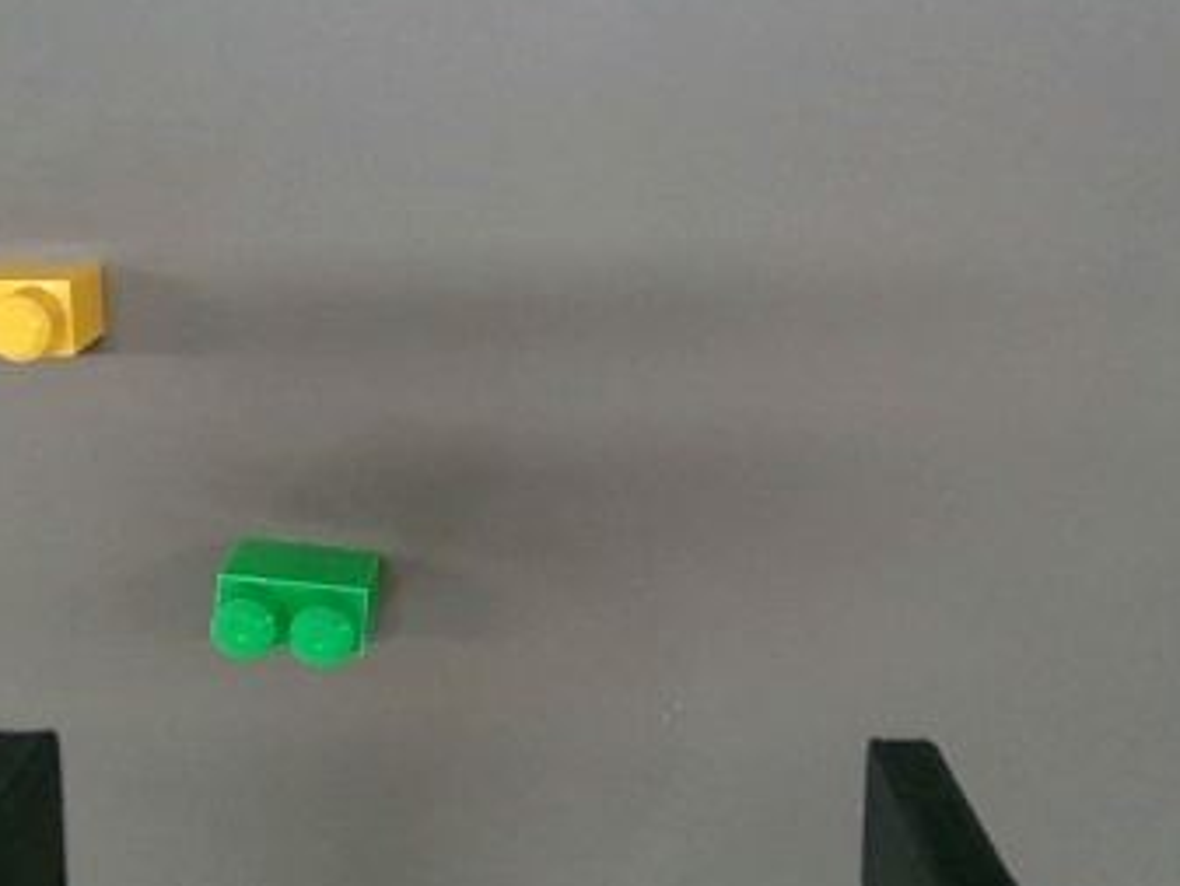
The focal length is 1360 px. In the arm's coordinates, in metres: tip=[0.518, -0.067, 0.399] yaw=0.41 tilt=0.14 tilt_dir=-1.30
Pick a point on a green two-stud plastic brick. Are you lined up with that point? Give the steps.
Green two-stud plastic brick: at (295, 600)
Spot straight below the gripper: (549, 181)
Error right in the image ~ -0.107 m
Error up in the image ~ -0.163 m
Image right, in the arm's axes = (cos(yaw), sin(yaw)) = (cos(0.41), sin(0.41)) = (0.917, 0.399)
Image up, in the arm's axes = (-sin(yaw), cos(yaw)) = (-0.399, 0.917)
Move = error right * image right + error up * image up = -0.107 * (0.917, 0.399) + (-0.163) * (-0.399, 0.917) = (-0.033, -0.192) m
Goal = tip + move = (0.518, -0.067) + (-0.033, -0.192) = (0.485, -0.259) m
Distance to move = sqrt((-0.033)**2 + (-0.192)**2) = 0.195 m
Lined up (within 0.02 m)? 0.195 >= 0.02, so no
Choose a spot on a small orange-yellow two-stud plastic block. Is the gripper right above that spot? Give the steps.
Small orange-yellow two-stud plastic block: at (5, 309)
Spot straight below the gripper: (549, 181)
Error right in the image ~ -0.210 m
Error up in the image ~ -0.036 m
Image right, in the arm's axes = (cos(yaw), sin(yaw)) = (cos(0.41), sin(0.41)) = (0.917, 0.399)
Image up, in the arm's axes = (-sin(yaw), cos(yaw)) = (-0.399, 0.917)
Move = error right * image right + error up * image up = -0.210 * (0.917, 0.399) + (-0.036) * (-0.399, 0.917) = (-0.178, -0.117) m
Goal = tip + move = (0.518, -0.067) + (-0.178, -0.117) = (0.340, -0.184) m
Distance to move = sqrt((-0.178)**2 + (-0.117)**2) = 0.213 m
Lined up (within 0.02 m)? 0.213 >= 0.02, so no
